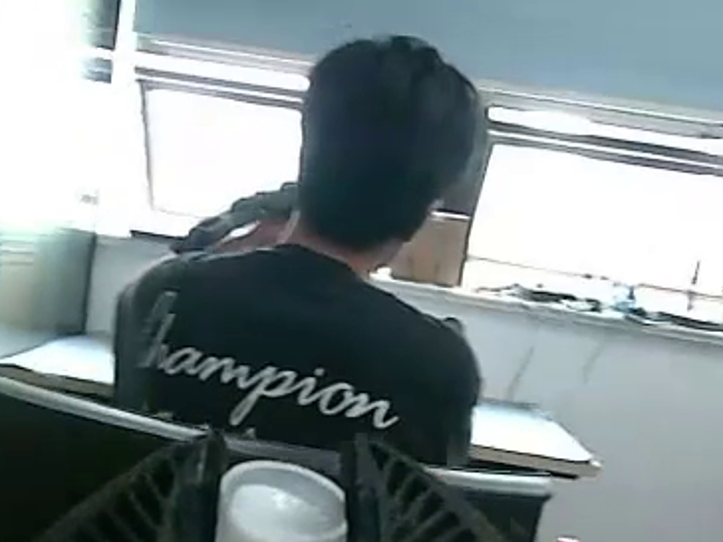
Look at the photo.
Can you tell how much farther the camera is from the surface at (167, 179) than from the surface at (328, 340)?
~1.37m

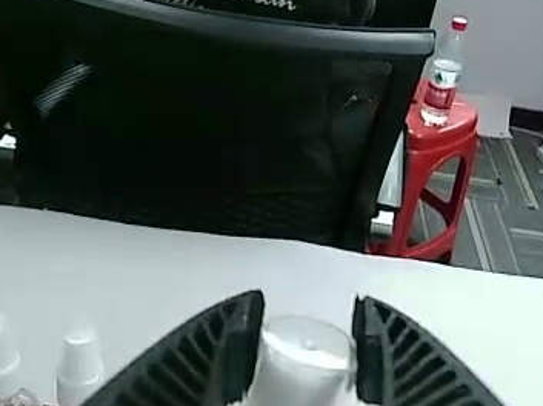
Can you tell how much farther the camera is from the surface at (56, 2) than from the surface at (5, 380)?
~0.28m

